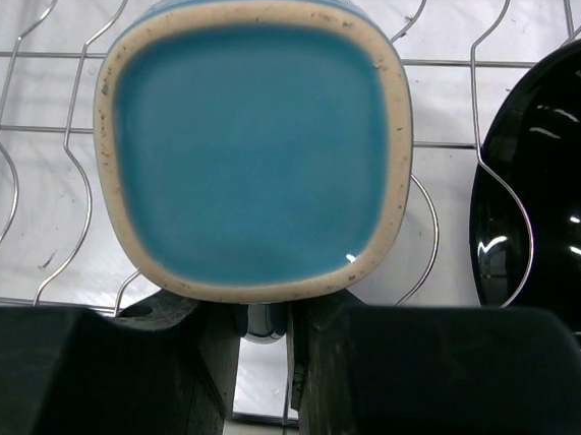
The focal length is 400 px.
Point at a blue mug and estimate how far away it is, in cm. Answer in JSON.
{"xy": [253, 130], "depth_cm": 6.5}
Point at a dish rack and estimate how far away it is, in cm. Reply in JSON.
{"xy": [470, 15], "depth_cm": 24.2}
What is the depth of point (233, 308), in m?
0.08
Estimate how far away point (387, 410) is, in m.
0.03
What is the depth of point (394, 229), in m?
0.07
